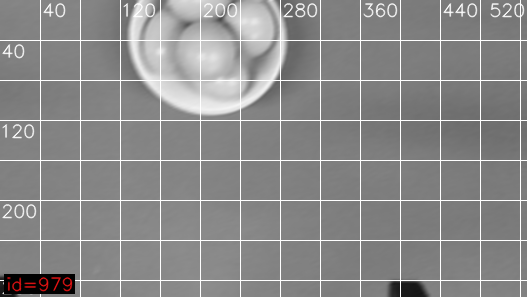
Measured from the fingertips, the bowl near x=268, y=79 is 33 cm away.
